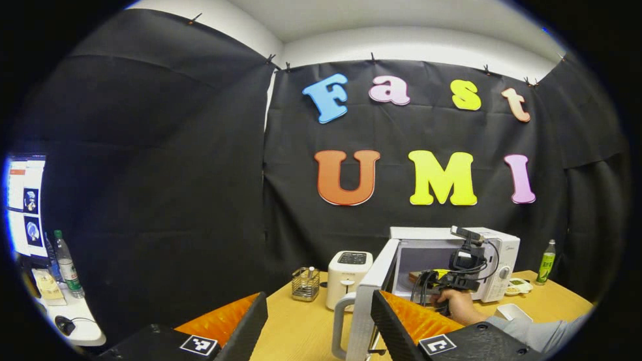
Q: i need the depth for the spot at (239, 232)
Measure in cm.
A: 84.1 centimetres.
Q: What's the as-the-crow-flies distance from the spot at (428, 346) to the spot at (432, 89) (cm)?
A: They're about 123.5 centimetres apart.
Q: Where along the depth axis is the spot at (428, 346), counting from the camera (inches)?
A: The camera is 2.0 inches from the spot at (428, 346).
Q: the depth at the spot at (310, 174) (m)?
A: About 1.009 metres from the camera.
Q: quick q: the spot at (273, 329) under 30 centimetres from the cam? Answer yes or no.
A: no
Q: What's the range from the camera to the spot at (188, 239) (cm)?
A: It's about 63.3 centimetres away.
